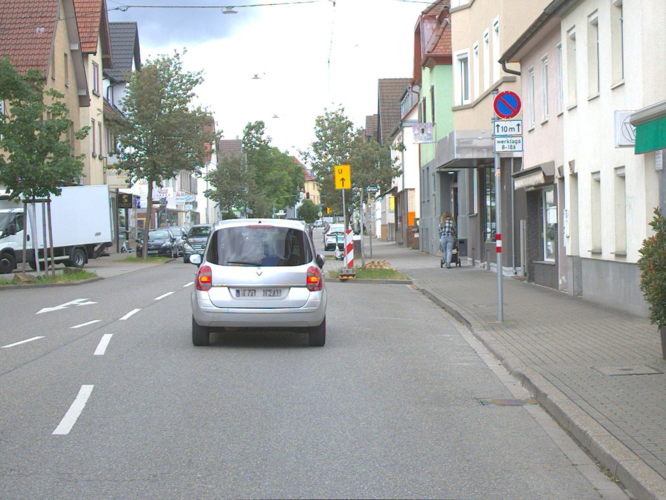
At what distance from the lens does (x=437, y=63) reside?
59.7 meters

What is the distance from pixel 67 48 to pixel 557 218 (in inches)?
1357

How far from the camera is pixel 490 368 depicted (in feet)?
50.0

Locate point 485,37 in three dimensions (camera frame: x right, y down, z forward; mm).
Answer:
(4563, -6314, 42646)

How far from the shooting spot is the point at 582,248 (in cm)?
2565

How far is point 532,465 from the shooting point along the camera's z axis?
9075 millimetres

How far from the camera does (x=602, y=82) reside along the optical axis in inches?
926

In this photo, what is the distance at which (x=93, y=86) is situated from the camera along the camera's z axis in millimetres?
65831

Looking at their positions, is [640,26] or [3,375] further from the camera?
[640,26]

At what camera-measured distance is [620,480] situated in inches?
338

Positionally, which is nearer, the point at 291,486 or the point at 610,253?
the point at 291,486

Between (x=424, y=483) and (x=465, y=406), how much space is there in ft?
12.2

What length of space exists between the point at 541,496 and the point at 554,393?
166 inches

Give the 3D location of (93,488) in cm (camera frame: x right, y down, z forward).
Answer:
(-139, 137, 824)

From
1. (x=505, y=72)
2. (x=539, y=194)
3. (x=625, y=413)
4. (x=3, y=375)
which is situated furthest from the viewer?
(x=505, y=72)

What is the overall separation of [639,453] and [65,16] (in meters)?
52.7

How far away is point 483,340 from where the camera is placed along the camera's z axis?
18755 millimetres

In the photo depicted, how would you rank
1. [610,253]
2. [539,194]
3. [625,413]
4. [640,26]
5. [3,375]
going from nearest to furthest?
1. [625,413]
2. [3,375]
3. [640,26]
4. [610,253]
5. [539,194]

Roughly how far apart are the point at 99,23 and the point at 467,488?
210ft

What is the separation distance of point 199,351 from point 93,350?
49.5 inches

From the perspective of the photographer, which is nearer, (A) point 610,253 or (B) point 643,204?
(B) point 643,204

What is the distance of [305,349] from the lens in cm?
1723

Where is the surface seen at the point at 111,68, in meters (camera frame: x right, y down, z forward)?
(-11.25, -9.17, 72.49)
